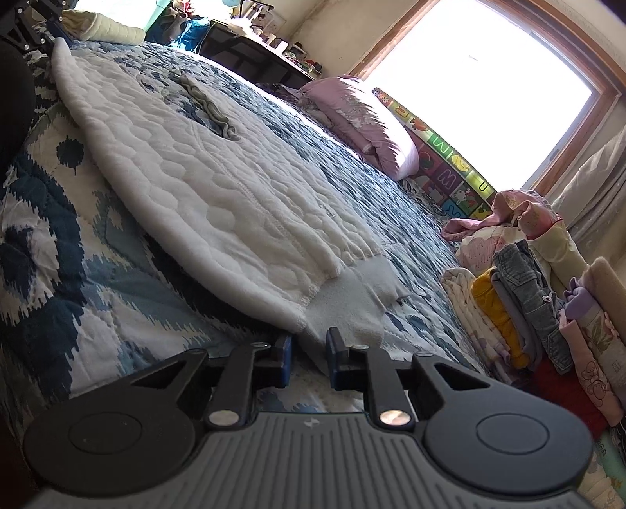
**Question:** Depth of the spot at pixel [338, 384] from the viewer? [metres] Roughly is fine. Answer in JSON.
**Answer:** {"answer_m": 0.09}

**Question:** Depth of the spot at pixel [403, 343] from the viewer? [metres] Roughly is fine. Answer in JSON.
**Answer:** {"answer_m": 0.23}

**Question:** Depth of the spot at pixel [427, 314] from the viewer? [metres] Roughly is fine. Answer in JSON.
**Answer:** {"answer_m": 0.33}

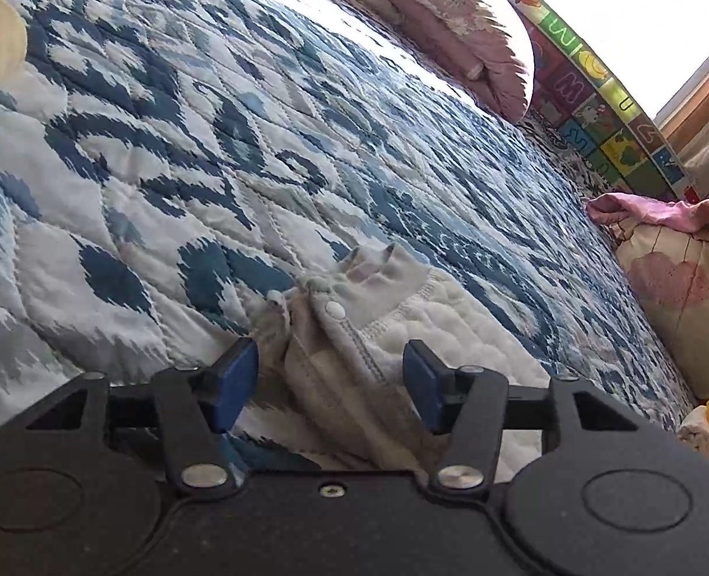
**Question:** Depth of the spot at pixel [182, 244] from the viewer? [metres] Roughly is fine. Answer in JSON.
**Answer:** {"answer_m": 0.16}

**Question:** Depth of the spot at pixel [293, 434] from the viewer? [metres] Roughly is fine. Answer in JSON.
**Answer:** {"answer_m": 0.14}

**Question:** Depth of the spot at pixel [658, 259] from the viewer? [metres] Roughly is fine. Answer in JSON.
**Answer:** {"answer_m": 0.84}

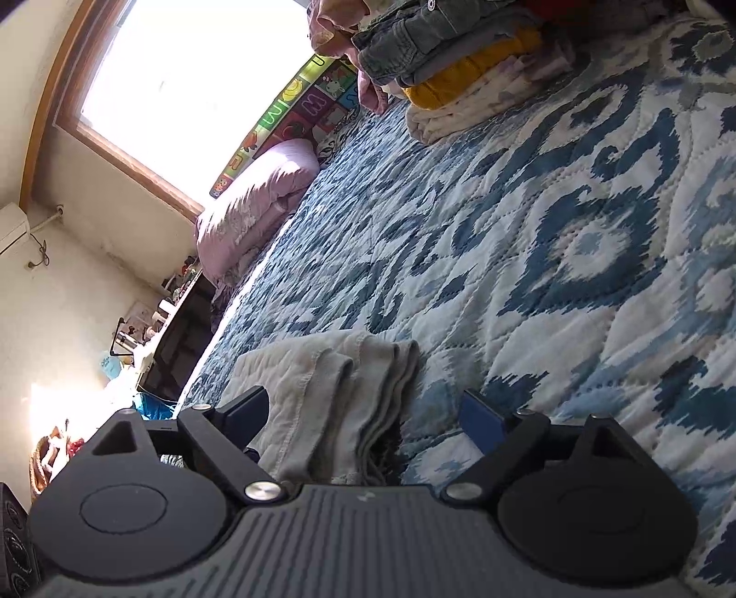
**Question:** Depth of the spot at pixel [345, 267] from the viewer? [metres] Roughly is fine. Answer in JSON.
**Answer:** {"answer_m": 0.40}

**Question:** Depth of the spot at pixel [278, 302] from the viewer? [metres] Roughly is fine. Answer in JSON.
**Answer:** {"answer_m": 0.54}

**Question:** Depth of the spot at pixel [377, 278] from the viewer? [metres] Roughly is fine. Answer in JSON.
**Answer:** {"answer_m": 0.31}

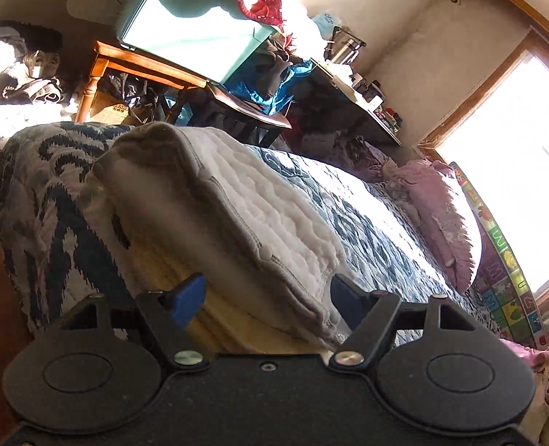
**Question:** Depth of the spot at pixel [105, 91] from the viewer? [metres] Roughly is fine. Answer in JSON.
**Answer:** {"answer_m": 0.66}

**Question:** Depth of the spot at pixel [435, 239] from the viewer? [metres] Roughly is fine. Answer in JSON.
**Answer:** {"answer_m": 1.07}

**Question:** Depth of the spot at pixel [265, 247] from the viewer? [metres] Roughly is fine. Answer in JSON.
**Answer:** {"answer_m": 0.17}

